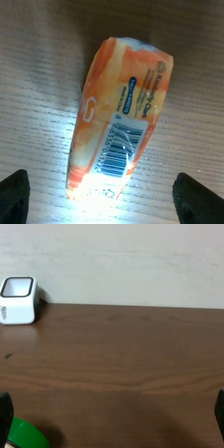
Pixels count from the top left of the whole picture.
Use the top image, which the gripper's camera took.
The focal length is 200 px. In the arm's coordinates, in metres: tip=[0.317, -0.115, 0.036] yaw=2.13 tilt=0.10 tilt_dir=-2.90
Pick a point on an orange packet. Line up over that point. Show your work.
Orange packet: pixel (117, 118)
Spot straight below the gripper: (100, 183)
Error right in the picture ≈ 0.006 m
Error up in the picture ≈ 0.035 m
Picture right, in the arm's axes = (cos(yaw), sin(yaw)) = (cos(2.13), sin(2.13)) = (-0.531, 0.848)
Picture up, in the arm's axes = (-sin(yaw), cos(yaw)) = (-0.848, -0.531)
Move = error right * picture right + error up * picture up = 0.006 * (-0.531, 0.848) + 0.035 * (-0.848, -0.531) = (-0.033, -0.013) m
Goal = tip + move = (0.317, -0.115) + (-0.033, -0.013) = (0.284, -0.128) m
Length of the move = sqrt((-0.033)^2 + (-0.013)^2) = 0.035 m
Lined up already (within 0.02 m)? 0.035 >= 0.02, so no
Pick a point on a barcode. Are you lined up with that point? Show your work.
Barcode: pixel (120, 149)
Spot straight below the gripper: (100, 183)
Error right in the picture ≈ 0.008 m
Error up in the picture ≈ 0.022 m
Picture right, in the arm's axes = (cos(yaw), sin(yaw)) = (cos(2.13), sin(2.13)) = (-0.531, 0.848)
Picture up, in the arm's axes = (-sin(yaw), cos(yaw)) = (-0.848, -0.531)
Move = error right * picture right + error up * picture up = 0.008 * (-0.531, 0.848) + 0.022 * (-0.848, -0.531) = (-0.023, -0.005) m
Goal = tip + move = (0.317, -0.115) + (-0.023, -0.005) = (0.294, -0.120) m
Length of the move = sqrt((-0.023)^2 + (-0.005)^2) = 0.024 m
Lined up (within 0.02 m)? 0.024 >= 0.02, so no
